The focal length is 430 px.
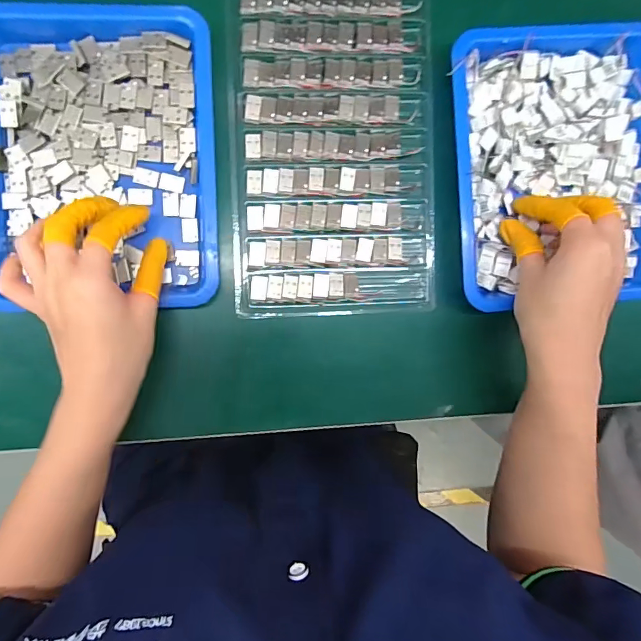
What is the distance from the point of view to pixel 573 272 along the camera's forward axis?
31.1cm

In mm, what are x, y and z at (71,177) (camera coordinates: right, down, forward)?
(-191, -109, 299)

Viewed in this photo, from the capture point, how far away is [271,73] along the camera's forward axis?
12.89 inches

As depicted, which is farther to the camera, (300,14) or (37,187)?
(300,14)

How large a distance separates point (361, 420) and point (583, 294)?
19.2 centimetres

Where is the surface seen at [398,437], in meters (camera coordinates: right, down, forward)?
(0.099, 0.156, 0.596)

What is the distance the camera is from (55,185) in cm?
29.7

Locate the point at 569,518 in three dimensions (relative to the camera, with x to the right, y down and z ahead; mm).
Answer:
(179, 146, 345)

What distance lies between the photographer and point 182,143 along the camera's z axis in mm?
312

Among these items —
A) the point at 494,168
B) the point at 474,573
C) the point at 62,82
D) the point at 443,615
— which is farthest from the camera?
the point at 494,168

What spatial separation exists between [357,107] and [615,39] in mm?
209

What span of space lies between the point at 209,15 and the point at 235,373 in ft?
0.96

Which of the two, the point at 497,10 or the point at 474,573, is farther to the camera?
the point at 497,10

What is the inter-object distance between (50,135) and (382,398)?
342 millimetres

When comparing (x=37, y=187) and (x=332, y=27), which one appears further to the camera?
(x=332, y=27)

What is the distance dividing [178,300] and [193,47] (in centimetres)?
18.8

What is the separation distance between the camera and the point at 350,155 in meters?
0.34

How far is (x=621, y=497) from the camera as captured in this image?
60.3 centimetres

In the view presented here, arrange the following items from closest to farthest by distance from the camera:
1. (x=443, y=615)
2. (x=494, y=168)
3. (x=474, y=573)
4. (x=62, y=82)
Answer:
1. (x=443, y=615)
2. (x=474, y=573)
3. (x=62, y=82)
4. (x=494, y=168)

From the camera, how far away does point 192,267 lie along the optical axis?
1.072 ft

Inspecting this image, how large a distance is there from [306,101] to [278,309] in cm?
16.5

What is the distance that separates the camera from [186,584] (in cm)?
21.1

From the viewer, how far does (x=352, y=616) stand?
0.650ft
